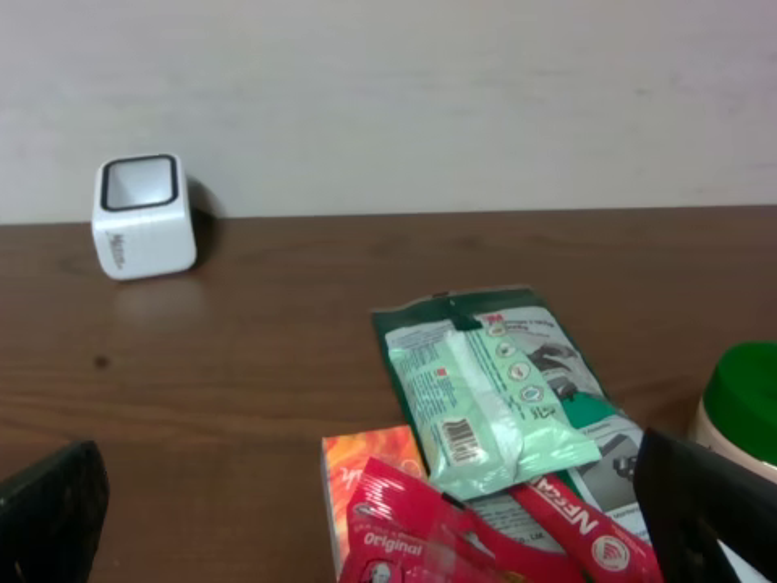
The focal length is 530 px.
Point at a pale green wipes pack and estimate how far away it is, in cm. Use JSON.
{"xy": [497, 436], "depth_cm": 26.0}
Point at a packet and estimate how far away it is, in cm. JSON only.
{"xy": [421, 540], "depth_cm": 21.9}
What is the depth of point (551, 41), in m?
0.520
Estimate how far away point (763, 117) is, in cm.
55.2
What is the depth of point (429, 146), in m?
0.580
